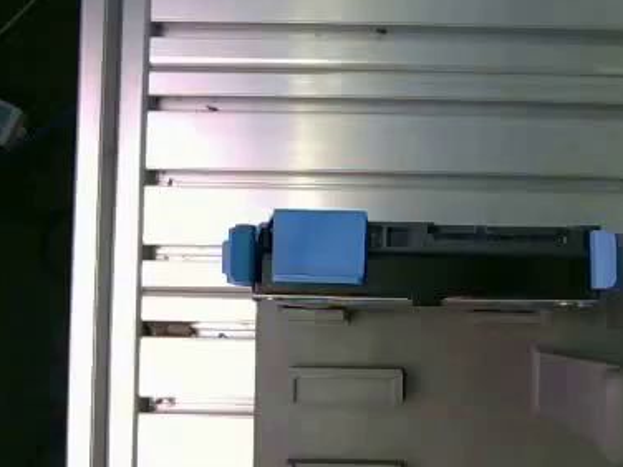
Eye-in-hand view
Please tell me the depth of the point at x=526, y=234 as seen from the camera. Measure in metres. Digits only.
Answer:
0.184
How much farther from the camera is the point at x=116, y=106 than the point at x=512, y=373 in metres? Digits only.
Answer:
0.055
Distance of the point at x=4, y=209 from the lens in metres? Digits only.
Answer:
1.249
